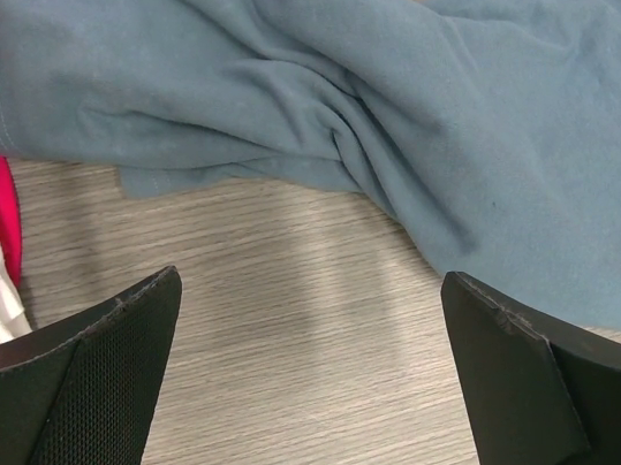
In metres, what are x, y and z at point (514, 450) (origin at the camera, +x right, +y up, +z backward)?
(0.045, -0.048, -0.097)

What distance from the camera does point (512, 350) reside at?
0.098 m

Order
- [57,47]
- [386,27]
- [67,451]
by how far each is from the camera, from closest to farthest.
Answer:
[67,451] < [386,27] < [57,47]

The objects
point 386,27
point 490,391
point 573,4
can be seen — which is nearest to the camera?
point 490,391

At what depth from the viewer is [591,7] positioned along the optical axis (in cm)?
25.8

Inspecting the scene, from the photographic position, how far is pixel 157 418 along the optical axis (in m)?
0.212

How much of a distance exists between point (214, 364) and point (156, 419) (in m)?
0.036

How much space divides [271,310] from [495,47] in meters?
0.190

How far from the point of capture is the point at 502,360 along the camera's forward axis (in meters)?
0.102

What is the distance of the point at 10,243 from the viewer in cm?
20.8

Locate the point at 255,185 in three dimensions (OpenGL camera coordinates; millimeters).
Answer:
(-27, 23, -228)

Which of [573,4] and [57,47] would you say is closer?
[57,47]

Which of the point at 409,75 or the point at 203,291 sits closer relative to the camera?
the point at 409,75

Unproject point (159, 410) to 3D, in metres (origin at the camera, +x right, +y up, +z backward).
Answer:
(-0.070, -0.083, -0.213)

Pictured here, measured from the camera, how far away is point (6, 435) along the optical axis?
0.067 m

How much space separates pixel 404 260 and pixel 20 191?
189 mm

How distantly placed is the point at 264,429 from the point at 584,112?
0.807 ft

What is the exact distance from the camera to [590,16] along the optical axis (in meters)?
0.258

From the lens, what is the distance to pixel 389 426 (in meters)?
0.224

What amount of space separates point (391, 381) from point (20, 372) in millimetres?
185

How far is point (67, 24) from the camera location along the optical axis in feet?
0.726

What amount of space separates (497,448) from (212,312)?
0.479 ft

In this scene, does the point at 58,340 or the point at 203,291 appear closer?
the point at 58,340
